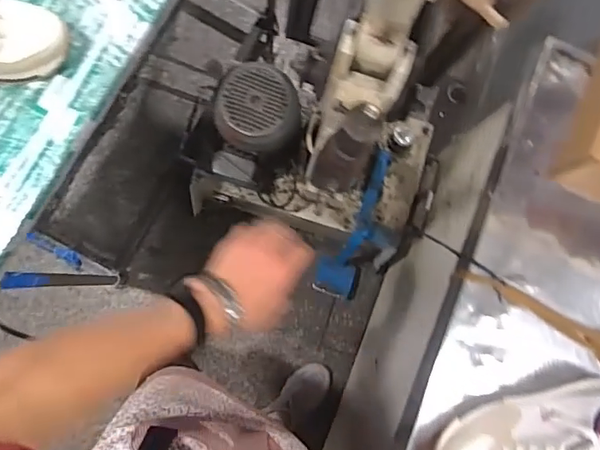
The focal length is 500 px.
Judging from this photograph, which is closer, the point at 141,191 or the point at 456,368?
the point at 456,368

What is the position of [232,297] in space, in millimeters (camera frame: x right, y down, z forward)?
(-69, 74, 507)

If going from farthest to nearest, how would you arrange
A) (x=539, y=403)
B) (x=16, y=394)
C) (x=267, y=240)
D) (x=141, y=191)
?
(x=141, y=191) > (x=539, y=403) > (x=267, y=240) > (x=16, y=394)

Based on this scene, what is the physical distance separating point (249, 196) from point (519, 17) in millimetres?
849

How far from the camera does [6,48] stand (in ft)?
2.084

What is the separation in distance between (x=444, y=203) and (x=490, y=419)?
22.23 inches

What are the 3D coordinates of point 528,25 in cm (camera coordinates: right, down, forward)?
(58.5, -51.1, 128.8)

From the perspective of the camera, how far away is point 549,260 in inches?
28.57

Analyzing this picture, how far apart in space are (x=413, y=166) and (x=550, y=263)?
514 mm

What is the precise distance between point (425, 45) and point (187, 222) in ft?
2.666

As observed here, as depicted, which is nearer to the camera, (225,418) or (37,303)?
(225,418)

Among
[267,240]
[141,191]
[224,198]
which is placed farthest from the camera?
[141,191]

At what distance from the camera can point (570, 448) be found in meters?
0.583

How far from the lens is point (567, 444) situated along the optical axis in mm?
585

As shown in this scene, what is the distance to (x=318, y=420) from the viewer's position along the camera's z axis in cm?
129.9

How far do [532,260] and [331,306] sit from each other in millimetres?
742

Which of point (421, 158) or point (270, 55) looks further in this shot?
point (270, 55)

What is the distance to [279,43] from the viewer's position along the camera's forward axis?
1.513 m

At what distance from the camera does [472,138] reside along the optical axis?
109.7 centimetres

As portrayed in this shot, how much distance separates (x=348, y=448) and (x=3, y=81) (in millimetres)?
933

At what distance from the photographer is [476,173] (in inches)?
38.78

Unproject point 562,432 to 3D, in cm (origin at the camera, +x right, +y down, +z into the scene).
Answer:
(31.8, 25.3, 59.8)

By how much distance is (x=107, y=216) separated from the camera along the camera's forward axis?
139.8 cm
